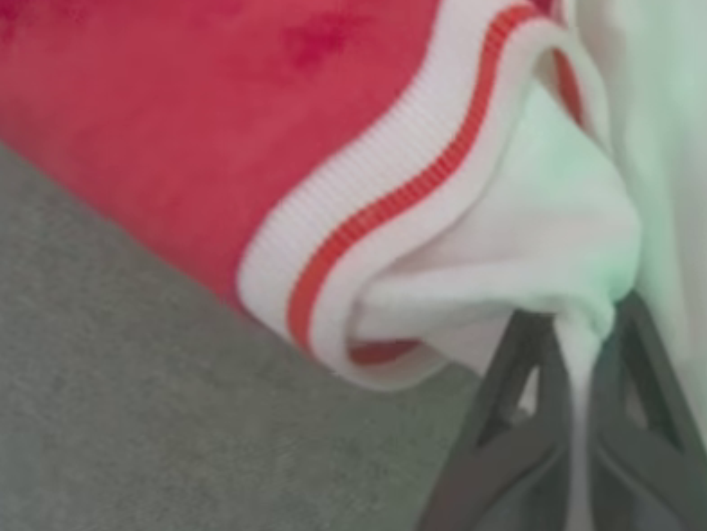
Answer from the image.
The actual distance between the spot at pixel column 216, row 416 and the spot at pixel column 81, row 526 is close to 34 millimetres.
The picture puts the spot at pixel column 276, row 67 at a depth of 117 millimetres.
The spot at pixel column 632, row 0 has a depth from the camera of 99 millimetres.
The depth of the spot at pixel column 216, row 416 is 159 millimetres.
